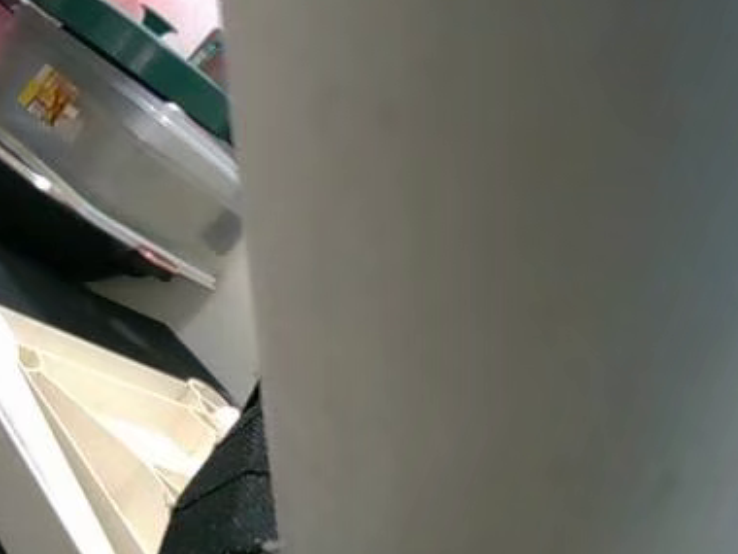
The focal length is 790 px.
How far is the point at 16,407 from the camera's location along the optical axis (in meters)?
0.48

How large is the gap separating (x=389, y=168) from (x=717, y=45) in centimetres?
2.0

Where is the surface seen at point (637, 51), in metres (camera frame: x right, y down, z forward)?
(0.015, -0.013, 0.044)

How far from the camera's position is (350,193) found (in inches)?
2.00

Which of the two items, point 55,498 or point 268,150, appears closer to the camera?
point 268,150

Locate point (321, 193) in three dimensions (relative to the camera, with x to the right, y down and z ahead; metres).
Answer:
(-0.003, -0.005, 0.052)

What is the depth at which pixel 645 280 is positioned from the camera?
48 mm

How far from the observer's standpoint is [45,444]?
465mm

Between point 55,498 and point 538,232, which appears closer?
point 538,232

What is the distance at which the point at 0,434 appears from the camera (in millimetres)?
458

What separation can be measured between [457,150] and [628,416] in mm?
21

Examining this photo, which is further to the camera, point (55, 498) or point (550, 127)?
point (55, 498)

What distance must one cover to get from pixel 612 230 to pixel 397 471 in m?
0.02

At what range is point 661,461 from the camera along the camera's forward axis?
5.2 cm

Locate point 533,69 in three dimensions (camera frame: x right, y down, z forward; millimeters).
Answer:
(10, -12, 45)

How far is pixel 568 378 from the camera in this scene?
50mm

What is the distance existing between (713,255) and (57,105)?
92.2 centimetres

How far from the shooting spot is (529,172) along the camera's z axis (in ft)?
0.15

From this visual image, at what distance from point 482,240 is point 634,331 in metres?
0.01

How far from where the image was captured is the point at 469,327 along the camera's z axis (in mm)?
50
